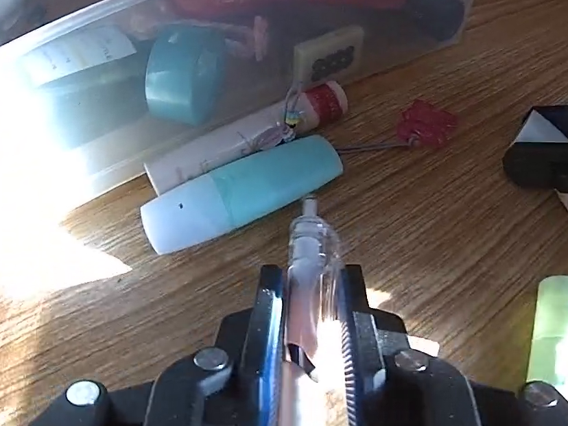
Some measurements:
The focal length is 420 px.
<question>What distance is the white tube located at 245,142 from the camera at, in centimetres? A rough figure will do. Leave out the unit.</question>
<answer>15</answer>
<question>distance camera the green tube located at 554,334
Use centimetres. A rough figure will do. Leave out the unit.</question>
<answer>11</answer>
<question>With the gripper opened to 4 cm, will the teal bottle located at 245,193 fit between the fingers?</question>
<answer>Yes</answer>
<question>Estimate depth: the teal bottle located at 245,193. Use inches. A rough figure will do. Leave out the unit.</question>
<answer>5</answer>
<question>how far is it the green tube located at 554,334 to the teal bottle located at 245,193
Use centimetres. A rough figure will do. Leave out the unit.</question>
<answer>11</answer>
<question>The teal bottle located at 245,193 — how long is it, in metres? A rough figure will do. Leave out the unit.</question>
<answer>0.07</answer>
